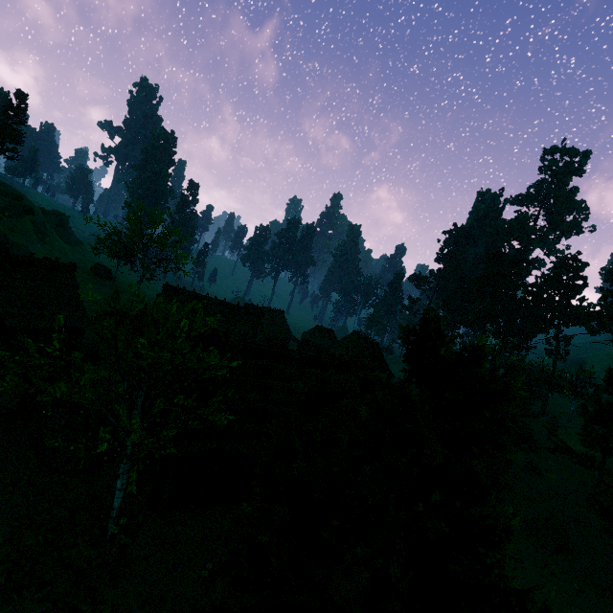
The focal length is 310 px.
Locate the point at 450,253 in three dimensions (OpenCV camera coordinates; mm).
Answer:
(34509, -12726, 73375)

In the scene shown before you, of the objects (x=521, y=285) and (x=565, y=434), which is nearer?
(x=565, y=434)

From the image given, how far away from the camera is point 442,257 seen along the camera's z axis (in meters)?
74.4

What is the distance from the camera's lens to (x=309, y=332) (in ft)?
209

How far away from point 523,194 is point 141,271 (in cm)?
8639

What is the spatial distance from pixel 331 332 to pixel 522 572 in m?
47.6

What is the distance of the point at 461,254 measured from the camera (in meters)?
73.9

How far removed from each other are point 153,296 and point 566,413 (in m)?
87.4

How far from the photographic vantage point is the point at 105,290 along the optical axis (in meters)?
55.5

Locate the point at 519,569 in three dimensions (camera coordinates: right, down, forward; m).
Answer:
(12.89, 15.90, 18.53)

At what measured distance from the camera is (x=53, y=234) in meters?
62.1

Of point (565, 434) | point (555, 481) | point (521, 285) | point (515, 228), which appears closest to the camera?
point (555, 481)

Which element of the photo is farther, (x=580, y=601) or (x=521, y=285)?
(x=521, y=285)

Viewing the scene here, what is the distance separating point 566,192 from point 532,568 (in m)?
82.2

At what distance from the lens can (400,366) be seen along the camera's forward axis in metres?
76.8

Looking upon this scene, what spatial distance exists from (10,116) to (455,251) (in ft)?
300

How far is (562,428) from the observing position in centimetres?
4684

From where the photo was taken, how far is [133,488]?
8445 mm

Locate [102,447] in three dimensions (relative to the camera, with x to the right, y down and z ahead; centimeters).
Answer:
(-534, 369, 801)

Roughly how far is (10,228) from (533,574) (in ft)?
257

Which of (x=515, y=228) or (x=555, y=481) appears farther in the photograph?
(x=515, y=228)

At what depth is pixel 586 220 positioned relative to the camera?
228 feet

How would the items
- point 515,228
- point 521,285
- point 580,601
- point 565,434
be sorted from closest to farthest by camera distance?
point 580,601, point 565,434, point 521,285, point 515,228
